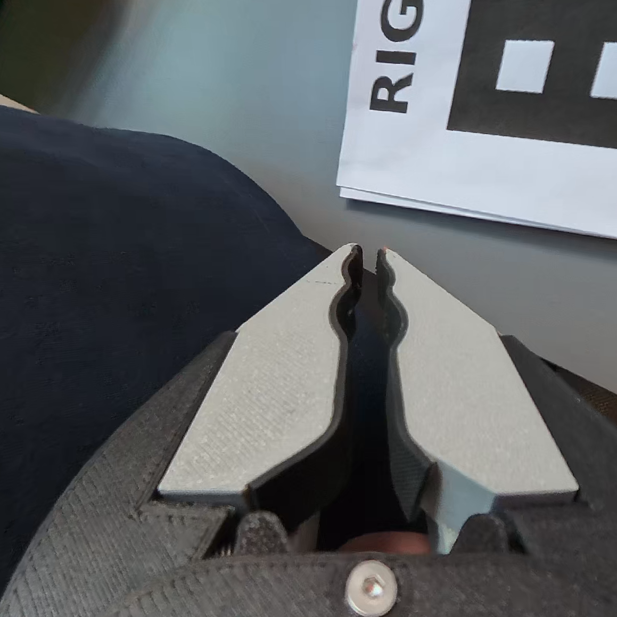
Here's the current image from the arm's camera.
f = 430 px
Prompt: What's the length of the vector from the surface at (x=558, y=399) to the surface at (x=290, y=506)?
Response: 5.1 cm

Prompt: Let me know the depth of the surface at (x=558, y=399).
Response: 7.5 cm

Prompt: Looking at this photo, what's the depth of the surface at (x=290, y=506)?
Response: 7.0 cm

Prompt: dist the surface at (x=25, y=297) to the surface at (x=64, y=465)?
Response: 4.4 cm

